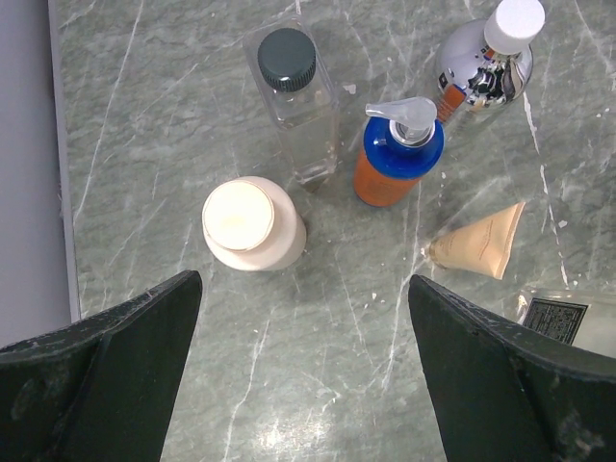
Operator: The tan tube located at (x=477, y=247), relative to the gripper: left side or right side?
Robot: Should be right.
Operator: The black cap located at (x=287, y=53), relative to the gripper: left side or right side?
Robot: Should be left.
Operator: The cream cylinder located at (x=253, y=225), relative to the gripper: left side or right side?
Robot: Should be left.
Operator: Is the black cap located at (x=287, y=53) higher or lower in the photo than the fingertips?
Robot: The black cap located at (x=287, y=53) is higher in the photo.
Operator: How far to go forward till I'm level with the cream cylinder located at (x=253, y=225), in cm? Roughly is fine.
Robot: I'd say 8 centimeters.
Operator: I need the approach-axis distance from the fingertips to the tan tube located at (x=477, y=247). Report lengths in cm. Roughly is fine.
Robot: Roughly 9 centimeters.
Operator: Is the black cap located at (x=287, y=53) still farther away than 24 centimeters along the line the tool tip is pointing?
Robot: no
